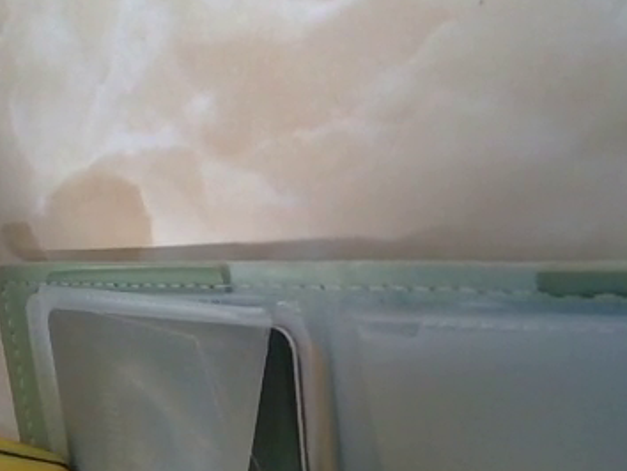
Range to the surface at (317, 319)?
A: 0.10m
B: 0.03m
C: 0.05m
A
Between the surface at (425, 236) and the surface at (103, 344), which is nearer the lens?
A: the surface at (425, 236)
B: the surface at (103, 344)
A
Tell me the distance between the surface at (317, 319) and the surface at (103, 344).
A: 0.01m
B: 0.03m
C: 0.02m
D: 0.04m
D
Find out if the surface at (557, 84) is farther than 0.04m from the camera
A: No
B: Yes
B
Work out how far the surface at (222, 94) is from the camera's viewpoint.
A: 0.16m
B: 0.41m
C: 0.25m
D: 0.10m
D
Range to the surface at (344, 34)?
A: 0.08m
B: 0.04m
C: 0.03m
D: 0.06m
A
